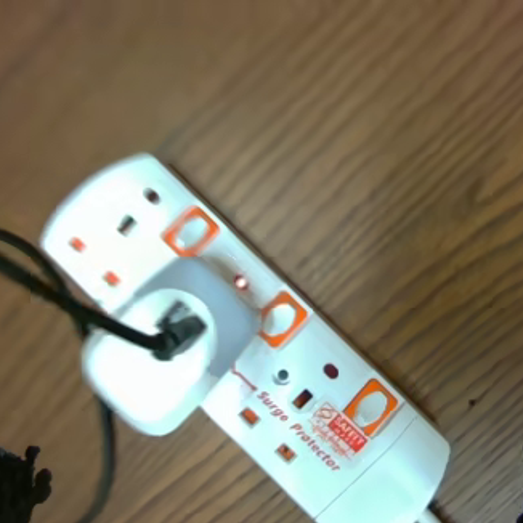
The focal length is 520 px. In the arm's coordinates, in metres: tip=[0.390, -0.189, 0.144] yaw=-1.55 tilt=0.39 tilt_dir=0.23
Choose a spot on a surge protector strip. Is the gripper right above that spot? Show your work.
Surge protector strip: pixel (316, 416)
Going straight down, the gripper lands at: (310, 353)
Gap right in the image ≈ 0.002 m
Gap up in the image ≈ -0.027 m
Image right, in the arm's axes = (cos(yaw), sin(yaw)) = (cos(-1.55), sin(-1.55)) = (0.021, -1.000)
Image up, in the arm's axes = (-sin(yaw), cos(yaw)) = (1.000, 0.021)
Move = gap right × image right + gap up × image up = 0.002 × (0.021, -1.000) + (-0.027) × (1.000, 0.021) = (-0.027, -0.003) m
Target = tip + move = (0.390, -0.189) + (-0.027, -0.003) = (0.363, -0.192) m
Distance to move = √((-0.027)² + (-0.003)²) = 0.027 m
Lined up (within 0.02 m)? 0.027 ≥ 0.02, so no
